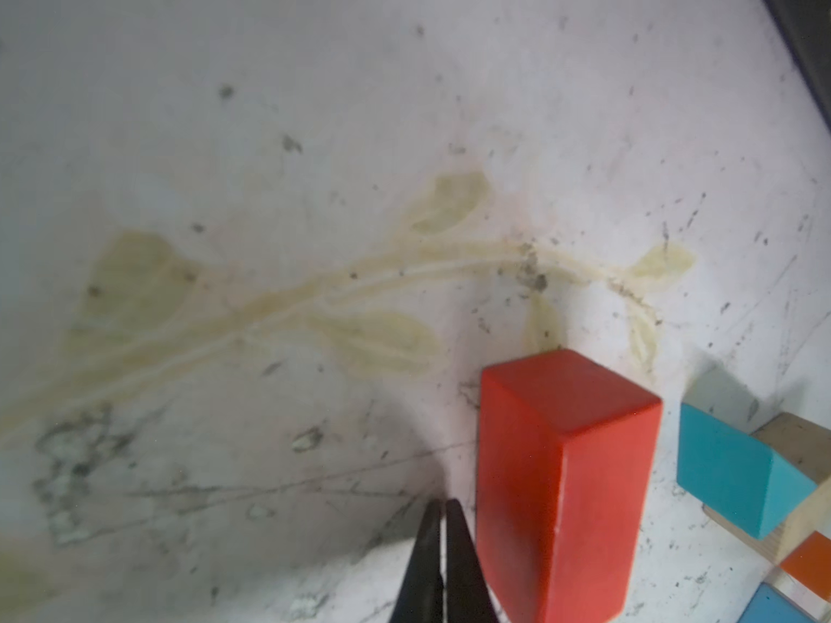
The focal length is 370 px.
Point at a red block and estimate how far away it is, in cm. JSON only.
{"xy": [569, 420], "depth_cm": 7.0}
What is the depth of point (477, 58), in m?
0.070
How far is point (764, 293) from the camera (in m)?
0.142
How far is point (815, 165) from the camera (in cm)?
13.3
